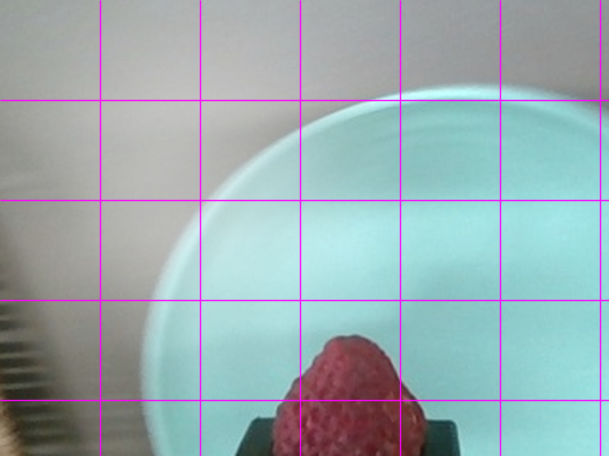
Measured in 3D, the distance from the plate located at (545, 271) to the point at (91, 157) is 16 cm.
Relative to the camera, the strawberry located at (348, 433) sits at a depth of 14 cm.
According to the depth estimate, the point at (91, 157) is 26 cm from the camera.
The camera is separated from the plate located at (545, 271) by 24 cm.
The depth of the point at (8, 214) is 27 cm.
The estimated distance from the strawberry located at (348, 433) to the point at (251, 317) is 12 cm.
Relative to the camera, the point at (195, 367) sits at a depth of 26 cm.
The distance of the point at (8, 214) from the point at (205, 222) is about 8 cm.
